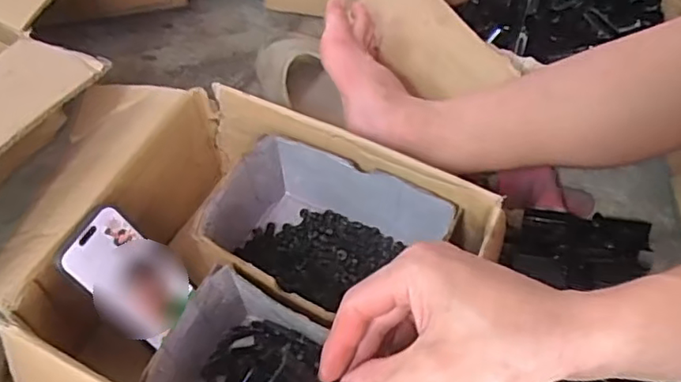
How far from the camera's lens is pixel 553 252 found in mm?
621

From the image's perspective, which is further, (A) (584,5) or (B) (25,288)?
(A) (584,5)

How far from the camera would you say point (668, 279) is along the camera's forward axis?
29.4 cm

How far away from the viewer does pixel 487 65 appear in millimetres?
639

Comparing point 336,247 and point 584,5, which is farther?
point 584,5

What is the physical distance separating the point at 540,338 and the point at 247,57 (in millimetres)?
664

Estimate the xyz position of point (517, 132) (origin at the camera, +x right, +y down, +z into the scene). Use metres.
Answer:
(0.162, -0.053, 0.551)

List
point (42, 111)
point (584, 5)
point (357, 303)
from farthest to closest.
point (584, 5), point (42, 111), point (357, 303)

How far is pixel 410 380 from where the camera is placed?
29.7 cm

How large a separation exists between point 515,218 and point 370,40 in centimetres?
26.2

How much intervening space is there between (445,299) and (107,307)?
34.6cm

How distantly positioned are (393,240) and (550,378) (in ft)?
1.144

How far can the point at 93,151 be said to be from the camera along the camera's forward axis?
0.586 metres

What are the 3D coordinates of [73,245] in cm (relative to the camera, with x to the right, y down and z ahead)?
(-22.0, 4.5, 49.4)

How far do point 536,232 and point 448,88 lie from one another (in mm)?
183

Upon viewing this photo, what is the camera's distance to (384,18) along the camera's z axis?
2.384 feet

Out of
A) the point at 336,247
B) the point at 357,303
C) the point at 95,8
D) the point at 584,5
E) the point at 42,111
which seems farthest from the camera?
the point at 95,8

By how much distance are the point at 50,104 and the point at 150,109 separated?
89mm

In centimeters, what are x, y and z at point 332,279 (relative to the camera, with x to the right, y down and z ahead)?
(-0.8, 8.9, 59.9)

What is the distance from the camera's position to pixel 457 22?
2.192 ft

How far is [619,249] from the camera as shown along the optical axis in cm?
61.7

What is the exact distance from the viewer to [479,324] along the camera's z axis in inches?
11.30

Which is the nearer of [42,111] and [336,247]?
[42,111]
